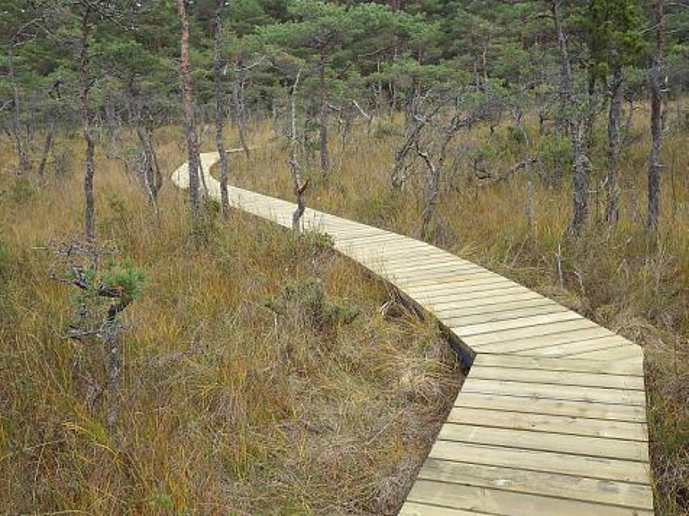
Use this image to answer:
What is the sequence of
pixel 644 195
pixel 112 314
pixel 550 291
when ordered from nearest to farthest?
pixel 112 314 < pixel 550 291 < pixel 644 195

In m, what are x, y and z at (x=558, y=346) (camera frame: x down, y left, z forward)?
(0.56, -1.35, 3.48)

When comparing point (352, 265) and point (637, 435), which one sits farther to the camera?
point (352, 265)

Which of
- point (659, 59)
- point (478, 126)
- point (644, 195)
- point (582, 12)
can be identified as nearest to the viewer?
point (659, 59)

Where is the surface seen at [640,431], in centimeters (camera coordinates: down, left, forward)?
(80, -136, 252)

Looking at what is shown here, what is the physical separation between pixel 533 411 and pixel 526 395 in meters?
0.16

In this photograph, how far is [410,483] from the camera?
8.66 ft

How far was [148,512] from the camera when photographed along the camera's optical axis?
231 centimetres

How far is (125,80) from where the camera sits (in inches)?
525

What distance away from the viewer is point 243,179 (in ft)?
44.4

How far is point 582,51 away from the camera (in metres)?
10.9

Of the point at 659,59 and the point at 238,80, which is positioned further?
the point at 238,80

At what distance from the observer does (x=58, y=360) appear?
11.1ft

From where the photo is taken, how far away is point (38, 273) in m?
5.44

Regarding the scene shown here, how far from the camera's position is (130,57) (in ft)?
43.5

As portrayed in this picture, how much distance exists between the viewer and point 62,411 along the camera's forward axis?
289 centimetres

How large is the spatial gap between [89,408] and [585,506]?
236 centimetres

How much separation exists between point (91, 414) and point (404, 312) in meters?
2.51

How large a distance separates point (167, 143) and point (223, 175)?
19.5 meters

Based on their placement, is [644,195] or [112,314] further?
[644,195]

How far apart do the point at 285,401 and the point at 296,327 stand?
31.9 inches

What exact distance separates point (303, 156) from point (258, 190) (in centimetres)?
263

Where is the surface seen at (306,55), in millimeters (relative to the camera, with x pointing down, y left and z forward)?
(-6481, 1221, 17889)
